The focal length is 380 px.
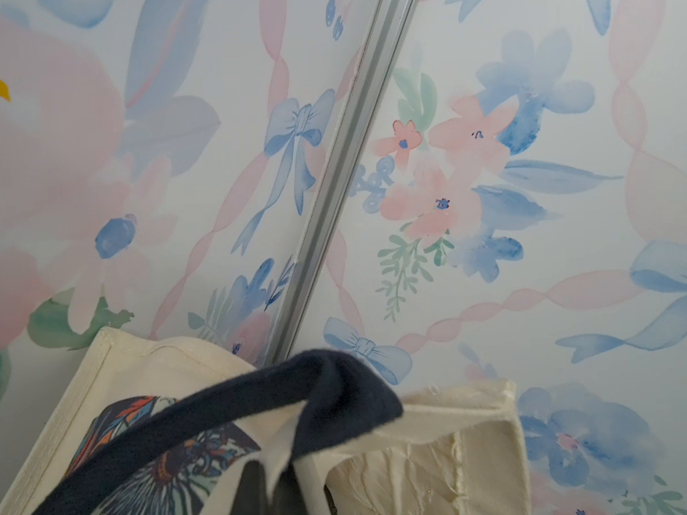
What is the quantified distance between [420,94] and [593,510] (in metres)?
0.543

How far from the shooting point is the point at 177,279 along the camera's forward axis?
307 millimetres

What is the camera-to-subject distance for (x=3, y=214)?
15.1cm

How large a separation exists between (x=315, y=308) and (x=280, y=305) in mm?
61

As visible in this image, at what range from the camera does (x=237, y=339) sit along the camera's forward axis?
50.1 centimetres

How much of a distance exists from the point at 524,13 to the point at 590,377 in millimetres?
392

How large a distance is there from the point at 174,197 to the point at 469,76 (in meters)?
0.370

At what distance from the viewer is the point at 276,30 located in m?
0.289

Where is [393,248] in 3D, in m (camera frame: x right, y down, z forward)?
(0.064, -0.012, 0.559)

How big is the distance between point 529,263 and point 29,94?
511 mm

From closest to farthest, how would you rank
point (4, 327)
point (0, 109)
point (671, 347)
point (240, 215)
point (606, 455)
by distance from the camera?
point (0, 109) < point (4, 327) < point (240, 215) < point (671, 347) < point (606, 455)

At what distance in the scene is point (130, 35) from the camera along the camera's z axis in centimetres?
17.5

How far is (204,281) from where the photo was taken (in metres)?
0.352

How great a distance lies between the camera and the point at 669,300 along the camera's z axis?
1.549 feet

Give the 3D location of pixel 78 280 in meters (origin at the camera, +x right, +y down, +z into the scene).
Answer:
(-0.164, 0.014, 0.208)

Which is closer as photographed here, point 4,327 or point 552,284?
point 4,327

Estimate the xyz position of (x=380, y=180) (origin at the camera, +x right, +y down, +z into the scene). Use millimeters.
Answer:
(44, -97, 539)

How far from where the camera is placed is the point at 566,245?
489 mm

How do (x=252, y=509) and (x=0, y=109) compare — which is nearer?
(x=252, y=509)

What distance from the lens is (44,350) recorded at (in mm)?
205

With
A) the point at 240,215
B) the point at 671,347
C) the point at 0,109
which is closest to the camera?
the point at 0,109

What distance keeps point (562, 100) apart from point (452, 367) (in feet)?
1.088
